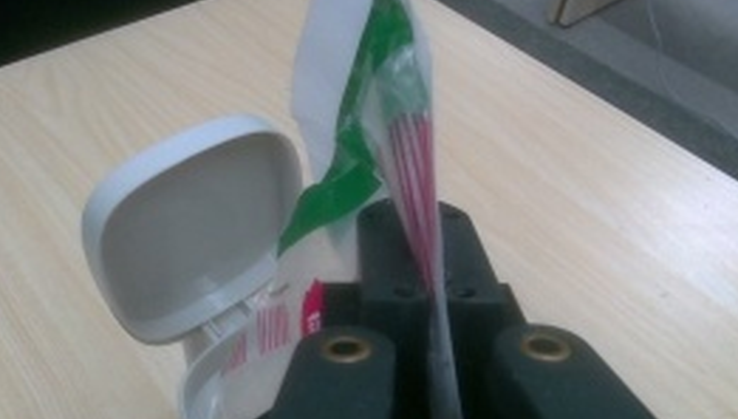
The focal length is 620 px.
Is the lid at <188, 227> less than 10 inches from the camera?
yes

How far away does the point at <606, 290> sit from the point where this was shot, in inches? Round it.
15 inches, roughly.

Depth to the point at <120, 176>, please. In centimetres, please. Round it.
That's 17 centimetres.

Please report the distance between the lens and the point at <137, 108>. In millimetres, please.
Looks like 453 millimetres.

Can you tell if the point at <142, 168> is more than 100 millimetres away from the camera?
yes

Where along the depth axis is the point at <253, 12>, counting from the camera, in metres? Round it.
Roughly 0.55 metres from the viewpoint.

